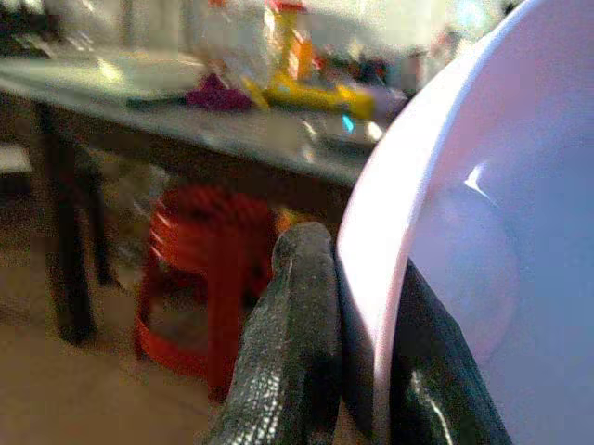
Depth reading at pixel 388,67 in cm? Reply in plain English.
I'd say 103.2 cm.
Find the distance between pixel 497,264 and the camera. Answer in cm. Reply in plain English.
Maybe 13.1 cm.
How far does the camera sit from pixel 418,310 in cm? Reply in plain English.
It's 6.4 cm away.
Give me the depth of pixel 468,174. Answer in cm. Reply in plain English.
It's 12.7 cm away.
